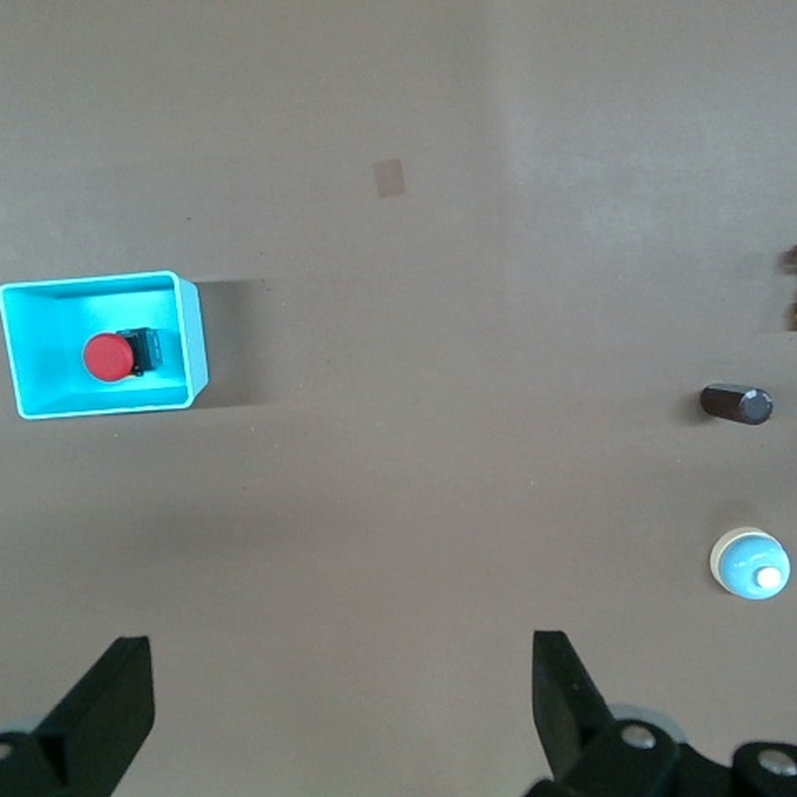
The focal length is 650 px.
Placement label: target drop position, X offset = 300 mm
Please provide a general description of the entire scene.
The photograph shows a plain greyish-brown surface viewed from above, with a light blue rectangular container on the left holding a red and black object. On the right are a dark cylindrical object and a rounded blue and white object, with small brown items partly visible at the edge. Two black gripper fingers extend into view along the bottom.
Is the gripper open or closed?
The gripper is open.
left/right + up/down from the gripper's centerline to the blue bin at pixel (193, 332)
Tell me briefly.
Correction is 151 millimeters left and 90 millimeters up.
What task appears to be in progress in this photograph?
Sorting objects into a container
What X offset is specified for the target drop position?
300 mm
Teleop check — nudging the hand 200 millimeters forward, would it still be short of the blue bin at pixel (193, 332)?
Yep.
